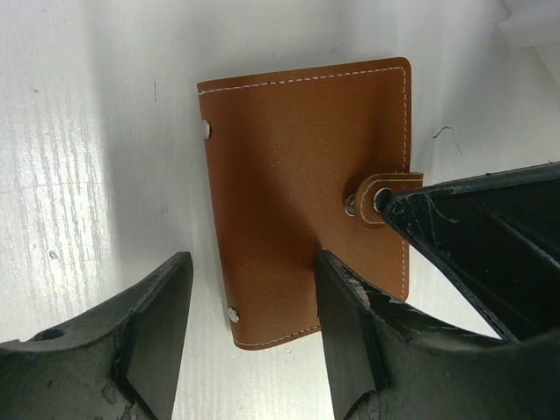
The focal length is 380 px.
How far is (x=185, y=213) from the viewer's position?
14.6cm

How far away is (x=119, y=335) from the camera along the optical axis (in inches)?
2.77

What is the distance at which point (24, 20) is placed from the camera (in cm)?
11.6

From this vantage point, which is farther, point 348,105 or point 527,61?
point 527,61

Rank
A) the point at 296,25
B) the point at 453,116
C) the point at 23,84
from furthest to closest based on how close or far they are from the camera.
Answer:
the point at 453,116 > the point at 296,25 > the point at 23,84

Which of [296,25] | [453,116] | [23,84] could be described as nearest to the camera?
[23,84]

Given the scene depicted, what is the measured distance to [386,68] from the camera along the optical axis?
0.14 meters

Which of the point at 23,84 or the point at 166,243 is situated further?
the point at 166,243

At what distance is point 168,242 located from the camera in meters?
0.15

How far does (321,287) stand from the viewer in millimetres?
133

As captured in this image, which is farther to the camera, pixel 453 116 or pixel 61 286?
pixel 453 116

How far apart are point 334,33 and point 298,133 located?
4.5 cm

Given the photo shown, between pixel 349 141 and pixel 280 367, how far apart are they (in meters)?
0.11

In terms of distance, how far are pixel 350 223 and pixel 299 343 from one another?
0.209 ft

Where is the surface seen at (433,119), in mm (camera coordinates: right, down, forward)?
(67, -39, 170)

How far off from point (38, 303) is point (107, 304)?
0.07 m

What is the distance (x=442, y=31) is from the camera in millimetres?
162

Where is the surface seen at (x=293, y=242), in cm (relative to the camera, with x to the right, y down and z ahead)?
(0.5, 1.2, 14.7)

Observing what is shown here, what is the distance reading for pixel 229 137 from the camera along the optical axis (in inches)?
5.15

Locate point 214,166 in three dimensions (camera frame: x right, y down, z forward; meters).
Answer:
(-0.023, -0.016, 0.135)

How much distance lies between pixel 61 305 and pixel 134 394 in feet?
0.28

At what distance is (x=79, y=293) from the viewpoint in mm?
141
